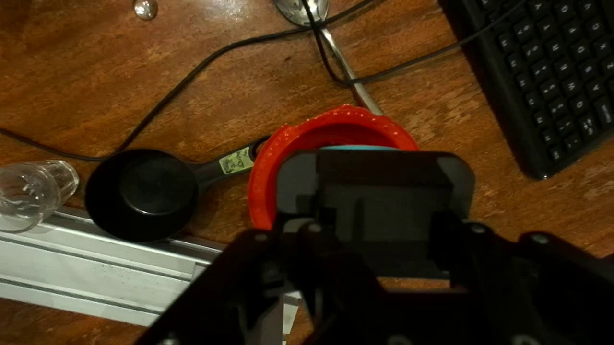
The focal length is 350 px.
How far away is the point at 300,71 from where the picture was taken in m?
0.305

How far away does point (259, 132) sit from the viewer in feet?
1.042

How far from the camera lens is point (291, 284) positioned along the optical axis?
121mm

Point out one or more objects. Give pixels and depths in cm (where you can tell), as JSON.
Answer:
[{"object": "keyboard", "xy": [551, 86], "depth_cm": 30.3}, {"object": "wide black block", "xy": [383, 206], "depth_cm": 14.4}, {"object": "red bowl", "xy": [261, 192]}, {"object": "black measuring cup", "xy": [144, 192], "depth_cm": 32.2}, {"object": "metal spoon", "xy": [345, 62], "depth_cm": 30.2}]

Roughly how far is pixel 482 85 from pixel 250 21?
21.1 cm

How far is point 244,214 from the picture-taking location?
33.9 centimetres

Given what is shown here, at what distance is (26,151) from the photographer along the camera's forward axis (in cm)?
30.9

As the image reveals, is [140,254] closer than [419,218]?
No

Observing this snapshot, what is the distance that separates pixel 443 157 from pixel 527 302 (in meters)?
0.078

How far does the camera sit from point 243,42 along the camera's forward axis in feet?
0.961

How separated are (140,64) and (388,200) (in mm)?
253

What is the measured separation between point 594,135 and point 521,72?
0.098 m

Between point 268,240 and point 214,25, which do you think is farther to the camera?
point 214,25

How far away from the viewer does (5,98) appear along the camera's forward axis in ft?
0.971

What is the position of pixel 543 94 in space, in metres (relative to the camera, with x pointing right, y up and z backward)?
(0.201, 0.069, -0.303)

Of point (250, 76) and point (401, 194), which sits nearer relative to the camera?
point (401, 194)

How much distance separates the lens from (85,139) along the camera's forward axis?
0.309 m

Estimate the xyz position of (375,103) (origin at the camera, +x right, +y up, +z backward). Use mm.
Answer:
(59, 63, -316)
